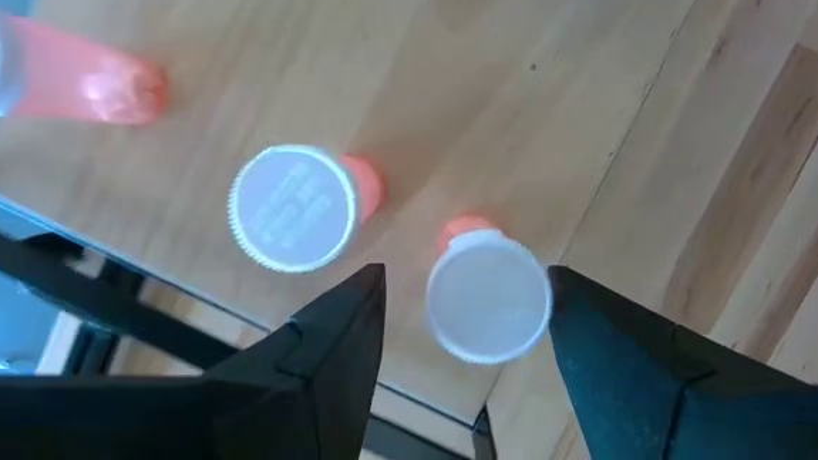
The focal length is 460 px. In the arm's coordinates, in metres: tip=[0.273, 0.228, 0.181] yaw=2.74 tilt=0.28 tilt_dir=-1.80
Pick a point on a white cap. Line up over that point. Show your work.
White cap: at (488, 286)
Going straight down, the gripper lands at: (475, 287)
Error right in the image ≈ 0.002 m
Error up in the image ≈ 0.004 m
Image right, in the arm's axes = (cos(yaw), sin(yaw)) = (cos(2.74), sin(2.74)) = (-0.920, 0.391)
Image up, in the arm's axes = (-sin(yaw), cos(yaw)) = (-0.391, -0.920)
Move = error right * image right + error up * image up = 0.002 * (-0.920, 0.391) + 0.004 * (-0.391, -0.920) = (-0.003, -0.003) m
Target = tip + move = (0.273, 0.228) + (-0.003, -0.003) = (0.270, 0.225) m
Distance to move = sqrt((-0.003)^2 + (-0.003)^2) = 0.004 m
Already lined up (within 0.02 m)? 0.004 < 0.02, so yes
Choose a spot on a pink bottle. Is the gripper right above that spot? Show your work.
Pink bottle: at (49, 74)
Going straight down, the gripper lands at: (475, 287)
Error right in the image ≈ -0.103 m
Error up in the image ≈ 0.052 m
Image right, in the arm's axes = (cos(yaw), sin(yaw)) = (cos(2.74), sin(2.74)) = (-0.920, 0.391)
Image up, in the arm's axes = (-sin(yaw), cos(yaw)) = (-0.391, -0.920)
Move = error right * image right + error up * image up = -0.103 * (-0.920, 0.391) + 0.052 * (-0.391, -0.920) = (0.074, -0.088) m
Target = tip + move = (0.273, 0.228) + (0.074, -0.088) = (0.347, 0.140) m
Distance to move = sqrt(0.074^2 + (-0.088)^2) = 0.115 m
Lined up (within 0.02 m)? 0.115 >= 0.02, so no
